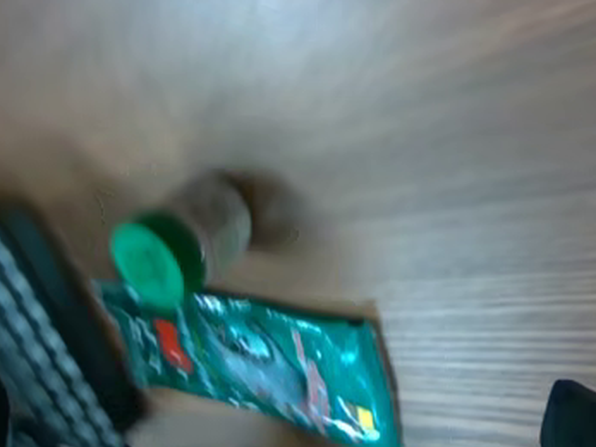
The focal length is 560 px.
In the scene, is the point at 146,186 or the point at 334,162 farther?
the point at 146,186

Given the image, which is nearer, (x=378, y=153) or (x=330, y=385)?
(x=378, y=153)

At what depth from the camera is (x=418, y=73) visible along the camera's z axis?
11.82 inches

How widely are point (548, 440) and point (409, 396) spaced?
342 millimetres

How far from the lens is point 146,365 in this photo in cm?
58.1

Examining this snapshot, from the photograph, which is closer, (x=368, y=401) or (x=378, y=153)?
(x=378, y=153)

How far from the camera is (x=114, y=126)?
1.465ft

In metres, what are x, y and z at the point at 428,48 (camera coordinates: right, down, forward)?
(0.068, -0.091, 0.291)

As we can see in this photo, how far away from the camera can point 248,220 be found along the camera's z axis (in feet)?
1.34

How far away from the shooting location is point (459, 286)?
13.90 inches

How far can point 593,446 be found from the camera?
8.3 centimetres

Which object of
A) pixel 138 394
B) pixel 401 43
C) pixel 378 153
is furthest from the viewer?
pixel 138 394

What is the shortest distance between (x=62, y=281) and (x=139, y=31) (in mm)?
325

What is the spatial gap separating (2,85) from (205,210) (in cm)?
27.1

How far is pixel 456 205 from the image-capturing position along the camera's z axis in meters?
0.33

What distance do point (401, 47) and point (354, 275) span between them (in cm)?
16.3

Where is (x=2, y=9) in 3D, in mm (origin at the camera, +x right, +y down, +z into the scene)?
(-248, -180, 449)

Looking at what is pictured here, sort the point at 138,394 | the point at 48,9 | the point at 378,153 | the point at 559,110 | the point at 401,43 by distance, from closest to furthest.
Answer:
the point at 559,110
the point at 401,43
the point at 378,153
the point at 48,9
the point at 138,394

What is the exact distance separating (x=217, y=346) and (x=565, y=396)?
1.392 feet

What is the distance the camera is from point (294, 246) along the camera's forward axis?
409 millimetres

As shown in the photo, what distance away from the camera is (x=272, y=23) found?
32.9 centimetres

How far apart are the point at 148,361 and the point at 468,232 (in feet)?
1.24

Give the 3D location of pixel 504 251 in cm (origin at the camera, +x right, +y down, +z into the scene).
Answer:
(11.8, 1.6, 32.6)
